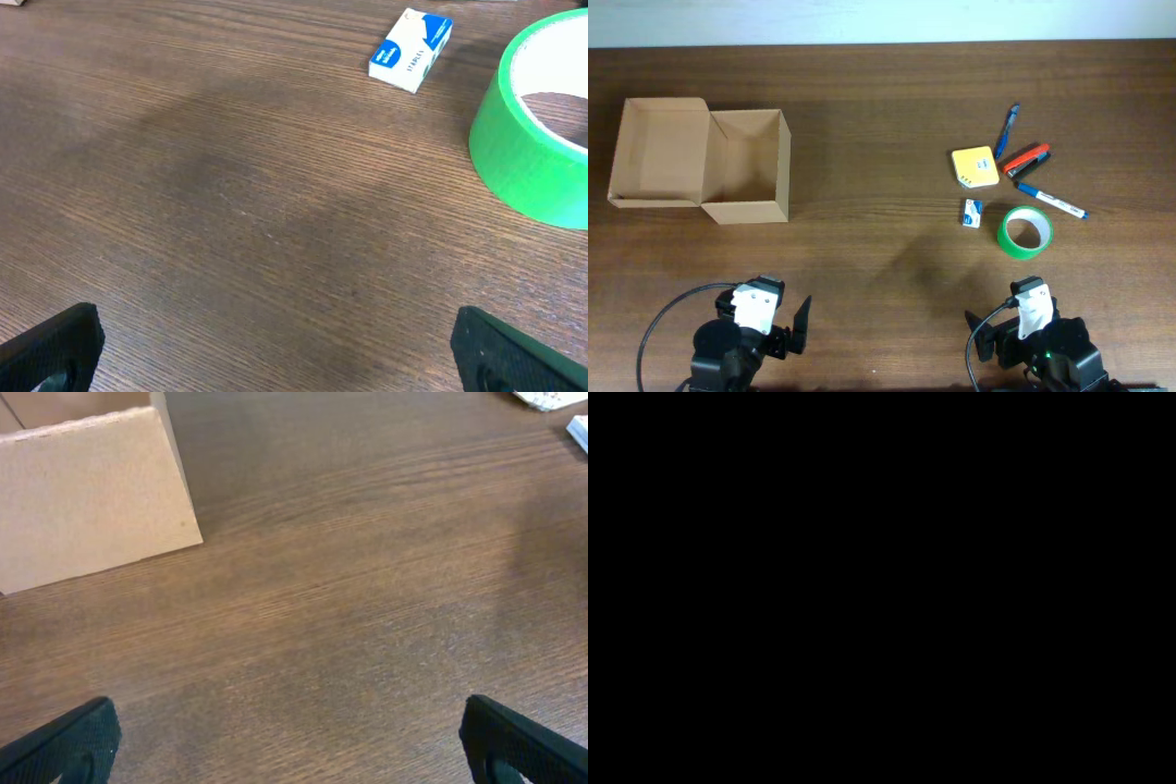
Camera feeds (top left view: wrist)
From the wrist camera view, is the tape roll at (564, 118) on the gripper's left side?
no
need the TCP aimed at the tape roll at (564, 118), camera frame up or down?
up
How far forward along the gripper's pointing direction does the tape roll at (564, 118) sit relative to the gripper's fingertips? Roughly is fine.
13 centimeters
